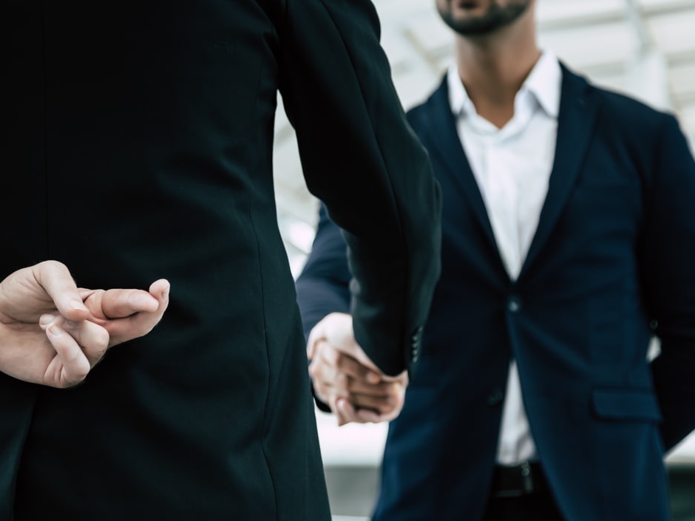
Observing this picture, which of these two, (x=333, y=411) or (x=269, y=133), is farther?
(x=333, y=411)

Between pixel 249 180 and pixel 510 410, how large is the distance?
122cm

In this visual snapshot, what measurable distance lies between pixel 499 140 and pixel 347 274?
472 millimetres

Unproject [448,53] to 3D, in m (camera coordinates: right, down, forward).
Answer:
(1.10, -2.26, 11.10)

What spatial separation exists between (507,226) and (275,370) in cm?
127

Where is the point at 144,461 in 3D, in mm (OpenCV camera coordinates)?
(-197, 195, 984)

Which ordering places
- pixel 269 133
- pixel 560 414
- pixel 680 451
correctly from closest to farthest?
pixel 269 133 → pixel 560 414 → pixel 680 451

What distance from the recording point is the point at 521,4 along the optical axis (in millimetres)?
2420

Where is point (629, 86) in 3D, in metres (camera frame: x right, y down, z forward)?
(2.88, -1.77, 10.40)

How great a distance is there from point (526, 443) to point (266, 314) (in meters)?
1.21

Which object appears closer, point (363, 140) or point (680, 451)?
point (363, 140)

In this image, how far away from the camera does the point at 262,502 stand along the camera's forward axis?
104 cm

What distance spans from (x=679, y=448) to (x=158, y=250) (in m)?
24.6

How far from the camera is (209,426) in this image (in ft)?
3.33

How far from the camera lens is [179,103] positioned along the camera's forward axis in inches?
41.7

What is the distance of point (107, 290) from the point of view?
962 millimetres

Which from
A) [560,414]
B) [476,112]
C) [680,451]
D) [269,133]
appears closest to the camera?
[269,133]

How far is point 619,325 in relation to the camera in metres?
2.13

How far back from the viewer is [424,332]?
7.28 ft

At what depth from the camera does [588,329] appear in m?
2.12

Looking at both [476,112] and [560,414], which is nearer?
[560,414]

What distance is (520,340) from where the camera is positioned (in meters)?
2.12

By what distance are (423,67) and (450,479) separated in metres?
9.16
